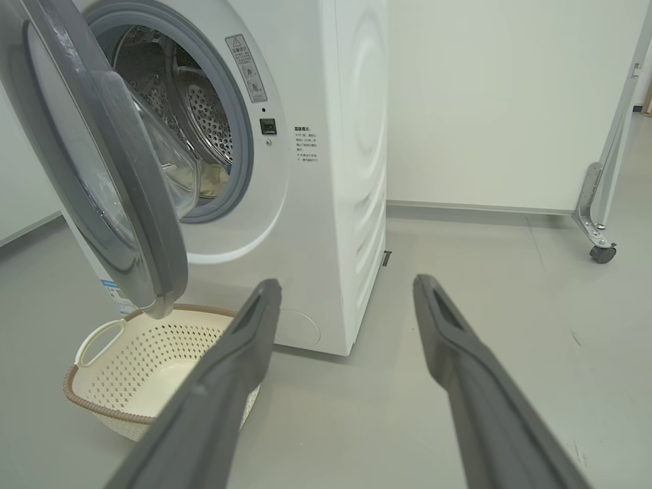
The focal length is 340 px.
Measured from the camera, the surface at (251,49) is 42.7 centimetres away.
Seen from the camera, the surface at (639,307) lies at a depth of 74.2 centimetres.
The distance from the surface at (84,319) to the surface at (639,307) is 139.2 centimetres.
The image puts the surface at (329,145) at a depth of 44.7 centimetres.
